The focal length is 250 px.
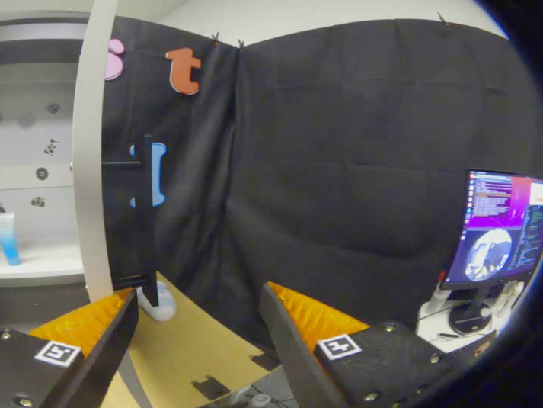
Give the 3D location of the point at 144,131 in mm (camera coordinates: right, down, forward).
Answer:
(-507, -346, 887)

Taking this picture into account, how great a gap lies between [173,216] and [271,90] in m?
0.84

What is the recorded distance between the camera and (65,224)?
1.896ft

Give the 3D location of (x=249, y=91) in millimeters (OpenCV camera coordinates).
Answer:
(-80, -653, 1163)

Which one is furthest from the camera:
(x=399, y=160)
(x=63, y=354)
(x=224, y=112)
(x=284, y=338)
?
(x=224, y=112)

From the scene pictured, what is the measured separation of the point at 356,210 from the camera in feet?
3.08

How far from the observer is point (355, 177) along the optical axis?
0.93 meters

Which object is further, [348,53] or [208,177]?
[208,177]

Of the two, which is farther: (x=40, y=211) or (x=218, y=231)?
(x=218, y=231)

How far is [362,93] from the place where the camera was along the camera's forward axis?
868 mm

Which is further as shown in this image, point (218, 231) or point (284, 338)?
point (218, 231)

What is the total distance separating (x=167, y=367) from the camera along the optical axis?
486 mm

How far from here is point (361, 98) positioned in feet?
2.86

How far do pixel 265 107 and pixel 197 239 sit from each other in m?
0.83

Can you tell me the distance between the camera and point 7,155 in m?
0.40

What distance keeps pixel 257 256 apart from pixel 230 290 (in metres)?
0.32

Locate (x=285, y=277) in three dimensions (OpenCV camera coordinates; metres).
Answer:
(0.078, 0.380, 1.109)

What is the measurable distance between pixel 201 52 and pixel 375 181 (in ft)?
3.62

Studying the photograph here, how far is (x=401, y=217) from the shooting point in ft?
2.79

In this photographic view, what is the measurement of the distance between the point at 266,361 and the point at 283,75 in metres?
1.27

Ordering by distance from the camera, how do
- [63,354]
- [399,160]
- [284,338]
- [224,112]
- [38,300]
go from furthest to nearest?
[224,112] > [399,160] > [38,300] > [284,338] > [63,354]

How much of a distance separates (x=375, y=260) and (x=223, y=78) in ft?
4.01

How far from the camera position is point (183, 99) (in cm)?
103.1
